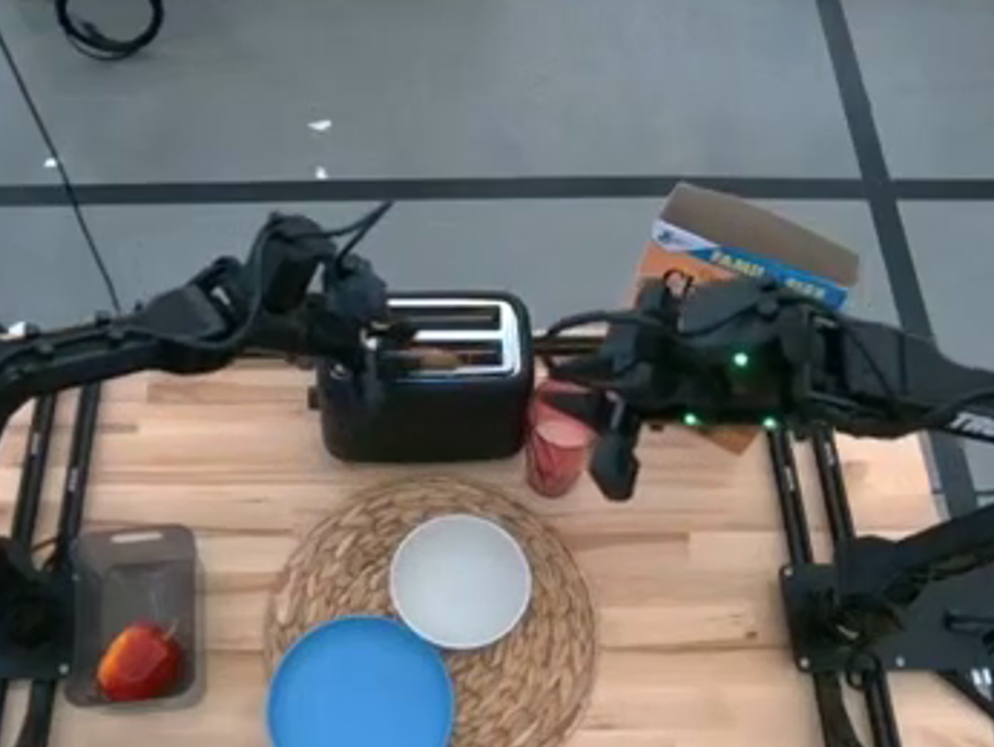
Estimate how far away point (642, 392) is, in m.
0.65
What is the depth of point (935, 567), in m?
0.85
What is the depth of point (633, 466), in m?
0.70
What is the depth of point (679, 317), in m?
0.76
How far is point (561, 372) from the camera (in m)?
0.77
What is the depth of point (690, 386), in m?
0.68
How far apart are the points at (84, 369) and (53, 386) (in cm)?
2.8
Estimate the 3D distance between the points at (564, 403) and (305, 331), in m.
0.28
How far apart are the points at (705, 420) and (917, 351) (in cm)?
14.8
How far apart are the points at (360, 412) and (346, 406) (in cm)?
2.0
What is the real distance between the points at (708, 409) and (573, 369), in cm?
12.9
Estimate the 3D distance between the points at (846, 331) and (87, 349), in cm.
57.8
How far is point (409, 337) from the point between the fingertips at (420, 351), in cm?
2.0
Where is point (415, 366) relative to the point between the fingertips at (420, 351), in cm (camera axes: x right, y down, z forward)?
-0.6, 1.9, -2.5
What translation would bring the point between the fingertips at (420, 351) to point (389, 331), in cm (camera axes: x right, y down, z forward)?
-3.4, -2.0, -0.7
